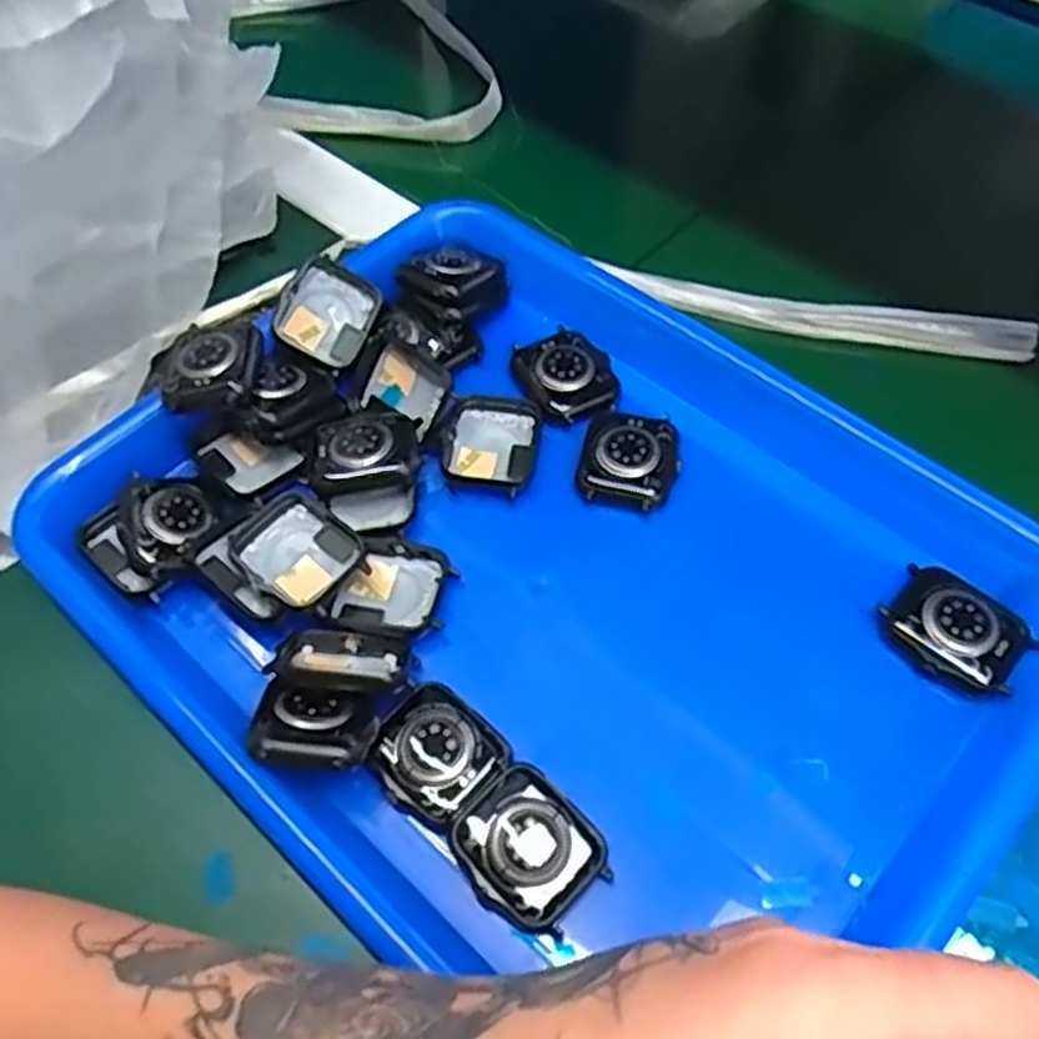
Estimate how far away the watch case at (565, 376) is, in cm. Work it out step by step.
Endpoints: (524, 391), (608, 356)
Physical span ~ 3.8 cm
Span in pixels = sqrt((608 - 524)**2 + (391 - 356)**2) = 91 px
Focal length ~ 910 px
Distance = focal length * physical span / span in pixels = 910 * 3.8 / 91 = 38.0 cm
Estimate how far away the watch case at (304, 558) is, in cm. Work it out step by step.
Endpoints: (330, 512), (253, 589)
Physical span ~ 4.0 cm
Span in pixels = sqrt((330 - 253)**2 + (589 - 512)**2) = 109 px
Distance = focal length * physical span / span in pixels = 910 * 4.0 / 109 = 33.4 cm
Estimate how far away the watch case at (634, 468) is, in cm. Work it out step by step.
Endpoints: (576, 465), (680, 465)
Physical span ~ 4.1 cm
Span in pixels = 680 - 576 = 104 px
Distance = focal length * physical span / span in pixels = 910 * 4.1 / 104 = 35.9 cm
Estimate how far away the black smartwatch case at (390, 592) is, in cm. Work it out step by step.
Endpoints: (325, 615), (457, 574)
Physical span ~ 5.0 cm
Span in pixels = sqrt((457 - 325)**2 + (615 - 574)**2) = 138 px
Distance = focal length * physical span / span in pixels = 910 * 5.0 / 138 = 33.0 cm
